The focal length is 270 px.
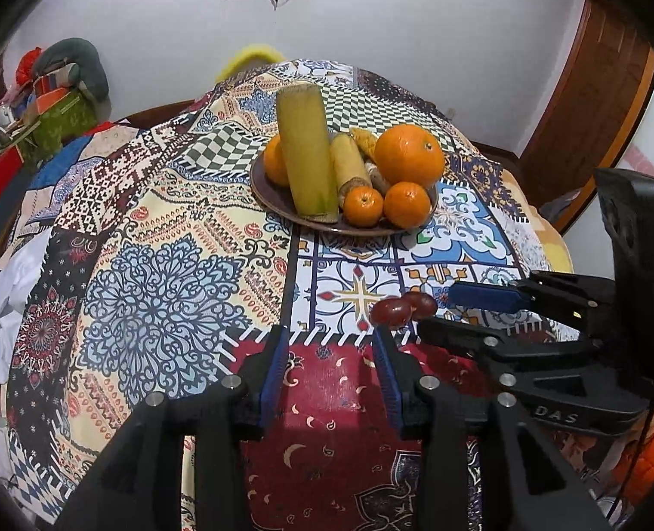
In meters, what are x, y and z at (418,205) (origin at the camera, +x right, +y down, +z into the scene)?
(0.068, -0.045, 0.186)

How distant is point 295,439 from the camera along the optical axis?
0.379 ft

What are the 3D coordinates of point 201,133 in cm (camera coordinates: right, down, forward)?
(-17.9, -18.6, 31.0)

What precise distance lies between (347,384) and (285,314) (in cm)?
6.0

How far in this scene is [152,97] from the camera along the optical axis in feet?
3.241

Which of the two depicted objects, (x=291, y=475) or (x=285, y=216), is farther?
(x=285, y=216)

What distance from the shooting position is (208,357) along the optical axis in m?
0.137

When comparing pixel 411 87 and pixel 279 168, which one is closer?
pixel 279 168

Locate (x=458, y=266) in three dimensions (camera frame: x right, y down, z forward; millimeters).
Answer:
(112, 1, 206)

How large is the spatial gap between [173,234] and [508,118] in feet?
7.467

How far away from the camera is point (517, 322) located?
0.566 feet

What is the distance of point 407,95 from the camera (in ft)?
1.710

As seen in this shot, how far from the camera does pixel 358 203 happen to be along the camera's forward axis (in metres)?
0.200

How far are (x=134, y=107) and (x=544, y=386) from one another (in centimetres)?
176.2

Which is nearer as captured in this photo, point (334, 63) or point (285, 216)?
point (285, 216)

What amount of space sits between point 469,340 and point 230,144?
1.048 feet

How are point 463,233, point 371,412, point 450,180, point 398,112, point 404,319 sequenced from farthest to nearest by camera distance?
point 398,112 → point 450,180 → point 463,233 → point 404,319 → point 371,412

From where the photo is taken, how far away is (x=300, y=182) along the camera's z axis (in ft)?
0.631

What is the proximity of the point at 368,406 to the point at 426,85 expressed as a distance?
5.665ft

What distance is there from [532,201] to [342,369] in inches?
81.70

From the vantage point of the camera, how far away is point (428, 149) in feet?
0.619

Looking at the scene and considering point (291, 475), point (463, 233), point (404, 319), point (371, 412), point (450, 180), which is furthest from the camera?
point (450, 180)

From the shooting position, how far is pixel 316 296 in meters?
0.181
